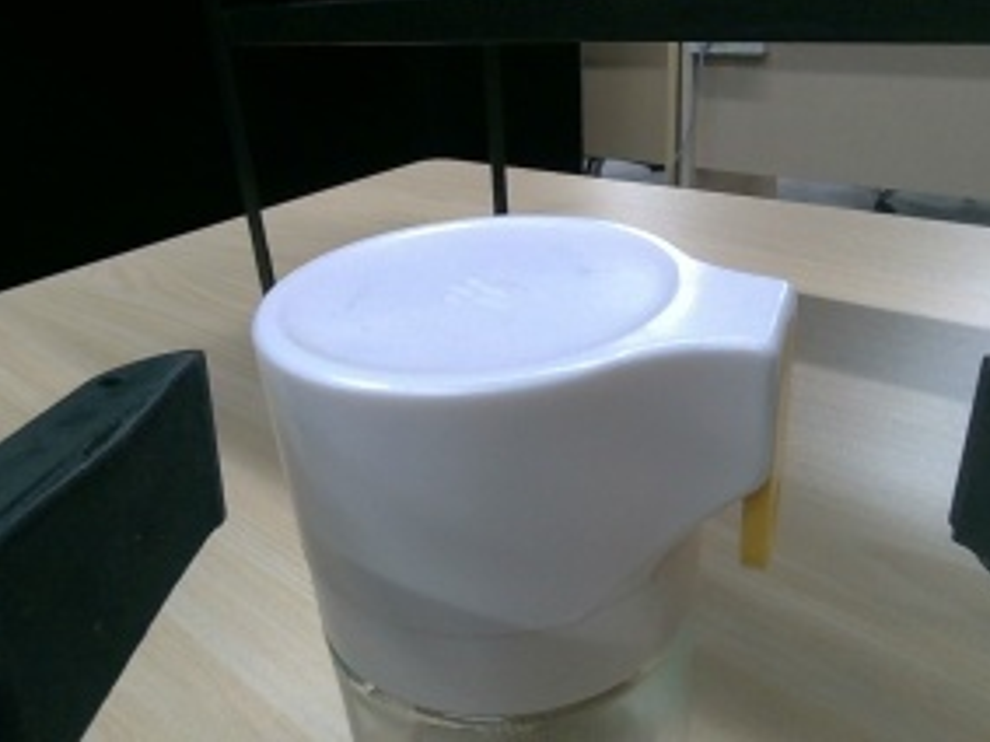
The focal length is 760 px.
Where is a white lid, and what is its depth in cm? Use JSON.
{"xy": [515, 411], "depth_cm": 7.9}
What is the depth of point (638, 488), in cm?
8.7
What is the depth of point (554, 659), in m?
0.097
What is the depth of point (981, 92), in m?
1.438
